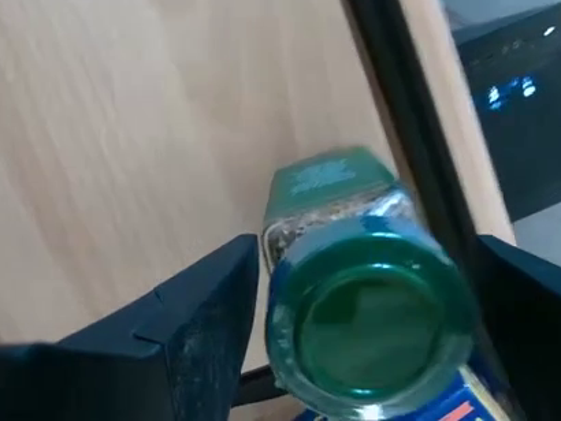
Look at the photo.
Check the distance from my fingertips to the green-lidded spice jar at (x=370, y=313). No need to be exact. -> 0.02 m.
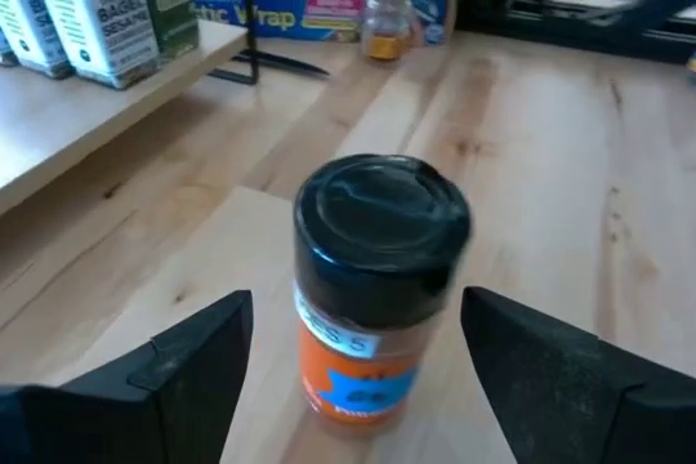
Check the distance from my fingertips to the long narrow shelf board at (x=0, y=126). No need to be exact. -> 0.24 m.
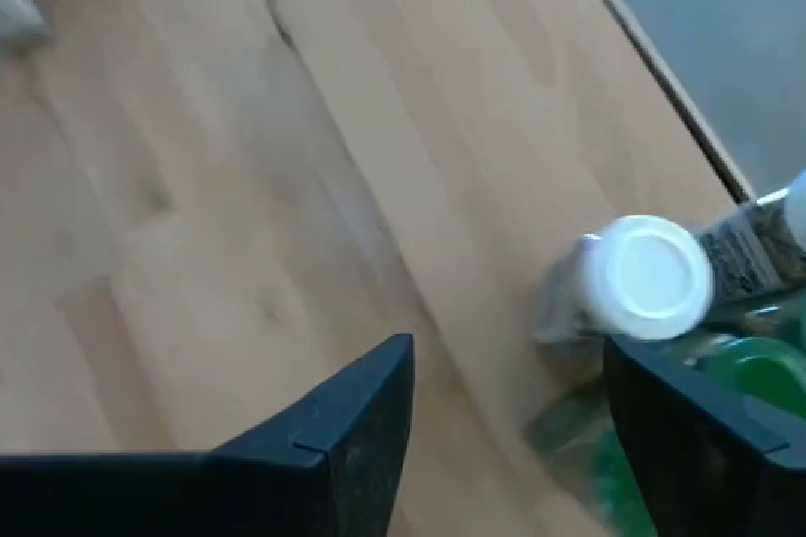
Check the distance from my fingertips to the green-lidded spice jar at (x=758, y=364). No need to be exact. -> 0.11 m.
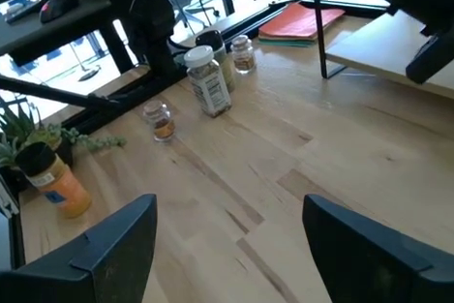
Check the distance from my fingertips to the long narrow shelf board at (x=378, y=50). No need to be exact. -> 0.44 m.
